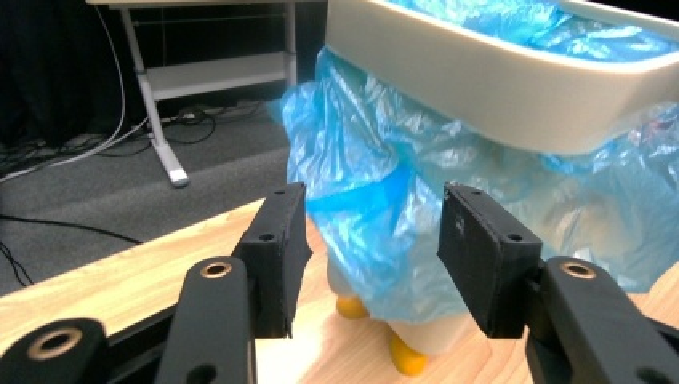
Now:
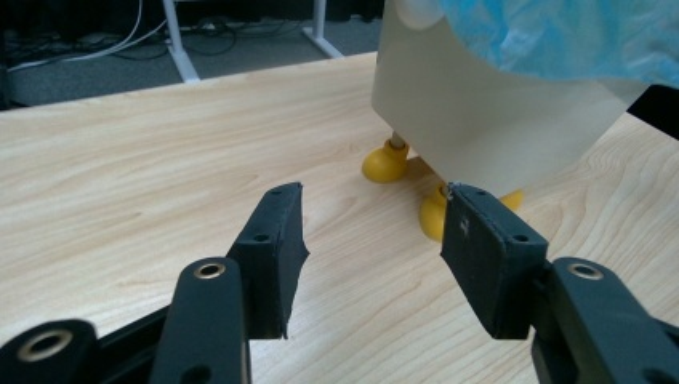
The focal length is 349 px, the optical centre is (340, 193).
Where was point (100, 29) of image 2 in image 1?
[84, 131]
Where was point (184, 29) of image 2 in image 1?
[165, 121]
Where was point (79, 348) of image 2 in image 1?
on the gripper
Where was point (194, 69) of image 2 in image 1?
[177, 160]
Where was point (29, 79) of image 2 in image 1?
[16, 189]
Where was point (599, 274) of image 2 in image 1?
on the gripper
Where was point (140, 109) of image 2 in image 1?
[133, 270]
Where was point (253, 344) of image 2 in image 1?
out of view
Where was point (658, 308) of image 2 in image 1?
out of view
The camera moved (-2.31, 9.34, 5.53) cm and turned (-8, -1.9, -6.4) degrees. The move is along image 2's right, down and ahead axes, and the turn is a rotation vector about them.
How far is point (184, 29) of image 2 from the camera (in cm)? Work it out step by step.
Same point in image 1: (165, 121)
Lens distortion: small
Without the rotation = (165, 121) rotated by (8, 1.9, 6.4) degrees = (184, 51)
Disparity in y = 51 - 29 = 22 px
Pixels from centre = 51 - 193 = -142 px
Depth = (focal length × move down - pixels from centre × move ahead) / disparity = (349 × 9.34 - (-142) × 5.53) / 22 = (3259.66 - (-785.26)) / 22 = 4044.92 / 22 = 183.9 cm
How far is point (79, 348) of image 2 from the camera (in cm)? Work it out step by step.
Same point in image 1: it moves with the camera, so can't triangulate
Depth by eye ≈ 5.1 cm
